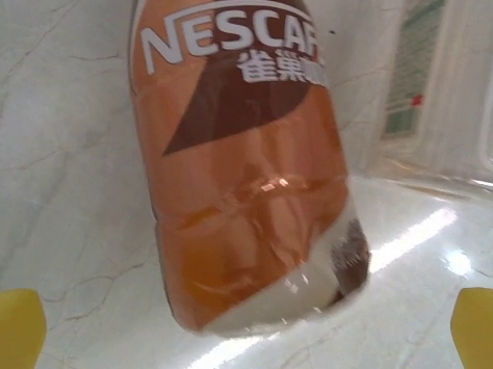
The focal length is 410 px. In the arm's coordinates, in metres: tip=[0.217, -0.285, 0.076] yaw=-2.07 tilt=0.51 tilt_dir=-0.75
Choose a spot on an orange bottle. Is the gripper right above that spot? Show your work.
Orange bottle: pixel (263, 243)
Where the gripper would land: (248, 310)
Error right in the image ≈ 0.002 m
Error up in the image ≈ 0.017 m
Image right, in the arm's axes = (cos(yaw), sin(yaw)) = (cos(-2.07), sin(-2.07)) = (-0.479, -0.878)
Image up, in the arm's axes = (-sin(yaw), cos(yaw)) = (0.878, -0.479)
Move = error right × image right + error up × image up = 0.002 × (-0.479, -0.878) + 0.017 × (0.878, -0.479) = (0.014, -0.010) m
New position = tip + move = (0.217, -0.285) + (0.014, -0.010) = (0.231, -0.295) m
Length of the move = √(0.014² + (-0.010)²) = 0.017 m
Lined up (within 0.02 m)? 0.017 < 0.02, so yes
